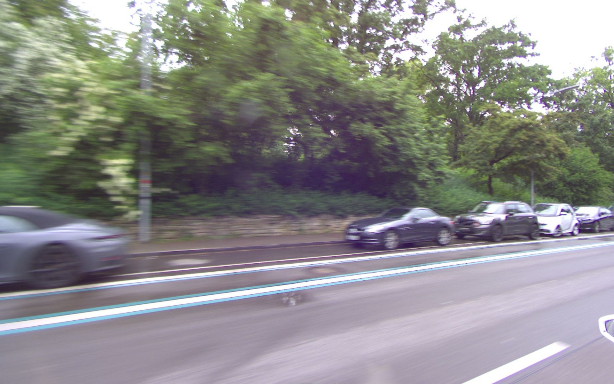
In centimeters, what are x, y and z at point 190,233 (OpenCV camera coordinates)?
(-400, 126, 1056)

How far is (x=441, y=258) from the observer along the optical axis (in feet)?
25.5

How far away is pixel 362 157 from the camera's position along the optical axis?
14161 mm

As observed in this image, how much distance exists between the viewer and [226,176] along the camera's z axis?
1484cm

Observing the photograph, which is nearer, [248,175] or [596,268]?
[596,268]

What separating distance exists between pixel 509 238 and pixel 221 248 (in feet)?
36.2

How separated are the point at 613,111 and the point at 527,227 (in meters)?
30.4

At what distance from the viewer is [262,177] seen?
42.3ft

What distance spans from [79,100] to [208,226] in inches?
208

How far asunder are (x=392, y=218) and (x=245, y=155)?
18.9 feet

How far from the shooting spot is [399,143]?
14.2m

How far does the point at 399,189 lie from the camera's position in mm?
15217

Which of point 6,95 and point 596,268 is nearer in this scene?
point 596,268

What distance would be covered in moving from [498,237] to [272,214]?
902 cm

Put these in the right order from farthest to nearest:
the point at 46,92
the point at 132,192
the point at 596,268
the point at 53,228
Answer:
the point at 46,92
the point at 132,192
the point at 596,268
the point at 53,228

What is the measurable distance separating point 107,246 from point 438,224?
943 cm

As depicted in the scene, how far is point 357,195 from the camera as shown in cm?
1422

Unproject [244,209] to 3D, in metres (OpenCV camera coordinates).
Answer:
(-2.45, 0.54, 11.82)

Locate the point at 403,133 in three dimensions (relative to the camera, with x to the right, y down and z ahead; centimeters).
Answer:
(399, -247, 1330)

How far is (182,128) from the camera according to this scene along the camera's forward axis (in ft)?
29.8

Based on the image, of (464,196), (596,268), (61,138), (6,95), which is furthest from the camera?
(464,196)

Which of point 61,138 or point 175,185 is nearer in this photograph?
point 61,138

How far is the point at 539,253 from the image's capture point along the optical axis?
881cm
